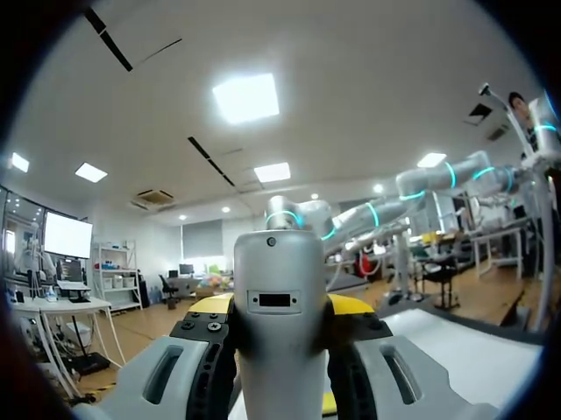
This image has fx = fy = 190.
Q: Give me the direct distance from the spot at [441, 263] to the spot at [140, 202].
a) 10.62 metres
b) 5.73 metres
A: b
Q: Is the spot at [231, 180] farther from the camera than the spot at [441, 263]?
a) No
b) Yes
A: b
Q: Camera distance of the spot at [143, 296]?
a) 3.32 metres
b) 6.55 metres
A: a
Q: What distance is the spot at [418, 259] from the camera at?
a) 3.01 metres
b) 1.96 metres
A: b
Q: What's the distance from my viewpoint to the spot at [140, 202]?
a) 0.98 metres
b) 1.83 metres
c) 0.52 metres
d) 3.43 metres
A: d
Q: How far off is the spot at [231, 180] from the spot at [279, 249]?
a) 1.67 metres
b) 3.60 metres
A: b
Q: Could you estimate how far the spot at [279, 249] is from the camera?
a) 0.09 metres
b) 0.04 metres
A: a
